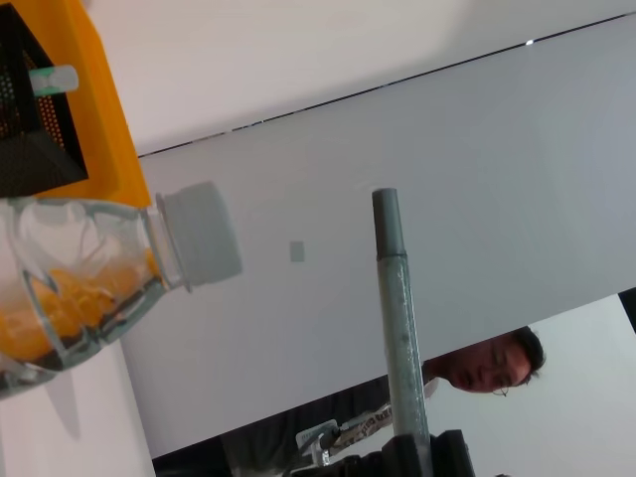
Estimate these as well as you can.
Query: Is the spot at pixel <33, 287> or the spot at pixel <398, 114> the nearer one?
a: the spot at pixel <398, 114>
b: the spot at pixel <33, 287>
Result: b
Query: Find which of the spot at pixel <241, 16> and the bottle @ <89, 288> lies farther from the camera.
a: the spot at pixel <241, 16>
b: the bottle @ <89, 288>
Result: a
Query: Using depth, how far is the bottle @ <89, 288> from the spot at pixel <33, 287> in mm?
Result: 14mm.
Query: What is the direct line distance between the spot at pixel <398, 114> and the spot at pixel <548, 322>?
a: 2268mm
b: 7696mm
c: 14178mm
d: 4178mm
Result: a
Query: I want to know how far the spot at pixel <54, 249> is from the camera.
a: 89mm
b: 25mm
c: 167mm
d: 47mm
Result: c
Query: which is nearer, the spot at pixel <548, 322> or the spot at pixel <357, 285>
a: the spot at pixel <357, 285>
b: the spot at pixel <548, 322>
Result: a
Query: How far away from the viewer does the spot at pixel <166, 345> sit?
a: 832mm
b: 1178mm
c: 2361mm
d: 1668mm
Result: a
